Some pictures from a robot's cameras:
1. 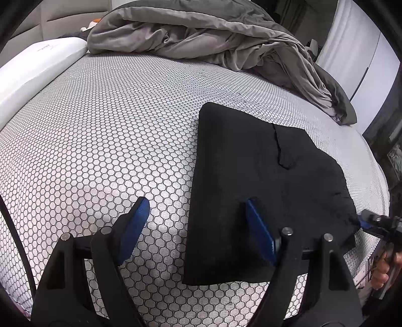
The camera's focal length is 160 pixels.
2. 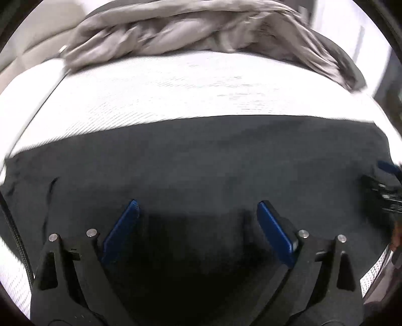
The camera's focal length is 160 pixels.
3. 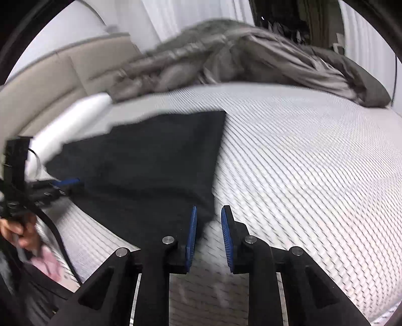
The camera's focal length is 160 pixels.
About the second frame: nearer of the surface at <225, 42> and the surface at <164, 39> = The surface at <164, 39>.
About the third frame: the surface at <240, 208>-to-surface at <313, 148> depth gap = 0.052 m.
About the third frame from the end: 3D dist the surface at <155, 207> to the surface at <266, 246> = 0.105 m.
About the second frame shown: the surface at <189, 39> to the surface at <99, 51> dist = 0.299 m.
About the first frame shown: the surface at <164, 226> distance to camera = 0.129 m.
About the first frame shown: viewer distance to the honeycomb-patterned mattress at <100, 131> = 0.174 m.
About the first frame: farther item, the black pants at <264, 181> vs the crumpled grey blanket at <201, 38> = The crumpled grey blanket.
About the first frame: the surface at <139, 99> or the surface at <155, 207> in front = The surface at <155, 207>.
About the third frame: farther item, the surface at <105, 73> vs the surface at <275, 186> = The surface at <105, 73>.
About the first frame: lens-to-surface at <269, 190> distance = 0.147 m.
